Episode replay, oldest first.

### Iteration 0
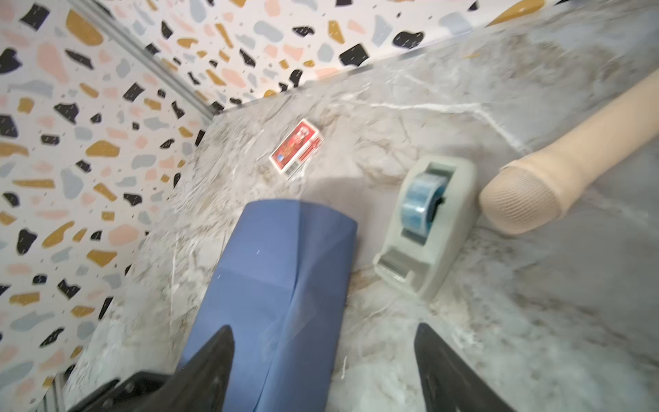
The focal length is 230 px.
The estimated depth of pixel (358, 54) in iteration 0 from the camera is 429mm.

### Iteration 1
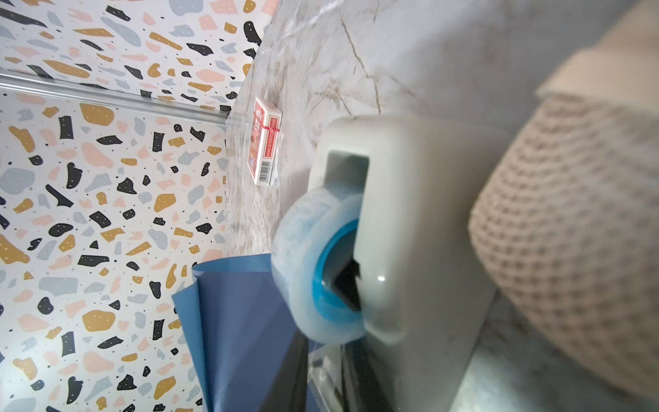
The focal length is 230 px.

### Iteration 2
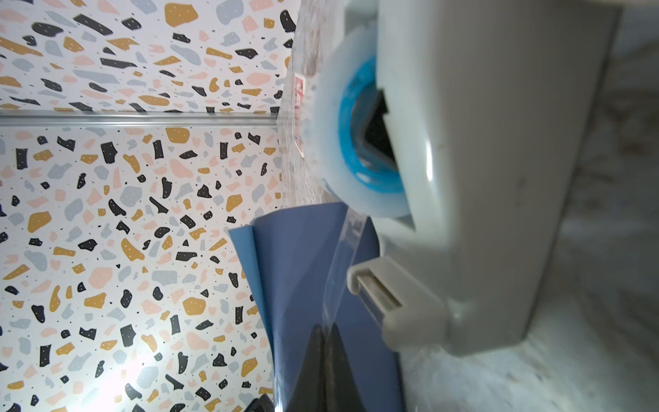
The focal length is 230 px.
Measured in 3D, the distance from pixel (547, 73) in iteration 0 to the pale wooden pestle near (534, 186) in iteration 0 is 156mm.
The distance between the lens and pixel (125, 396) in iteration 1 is 626mm.

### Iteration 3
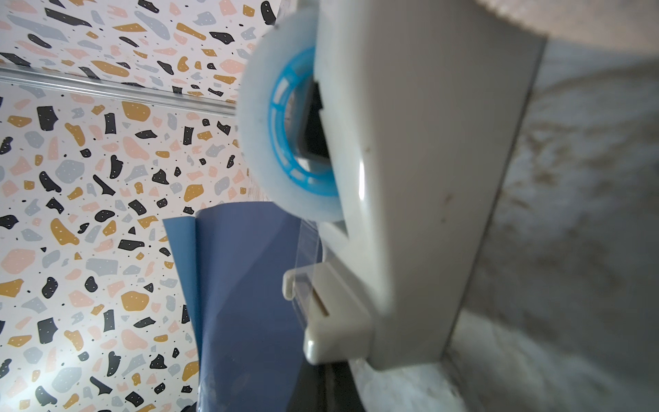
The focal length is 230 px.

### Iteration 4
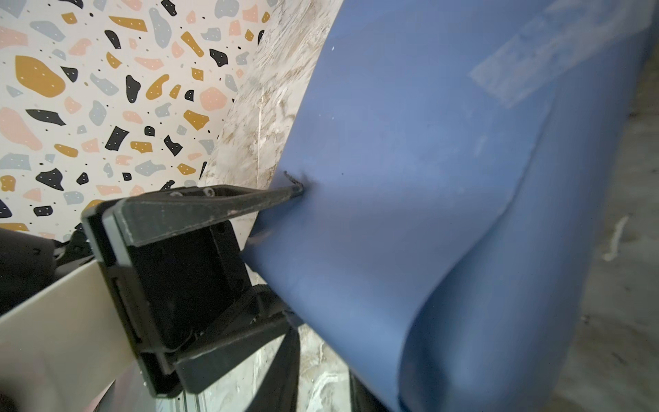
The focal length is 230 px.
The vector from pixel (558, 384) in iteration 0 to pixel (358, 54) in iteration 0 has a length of 470mm.
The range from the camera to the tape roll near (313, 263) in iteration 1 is 64mm.
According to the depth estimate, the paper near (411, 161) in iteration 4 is 75mm from the camera.
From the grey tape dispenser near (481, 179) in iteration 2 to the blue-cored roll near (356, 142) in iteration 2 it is 31mm.
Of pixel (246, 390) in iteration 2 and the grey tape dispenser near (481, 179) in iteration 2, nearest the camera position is the grey tape dispenser near (481, 179) in iteration 2.
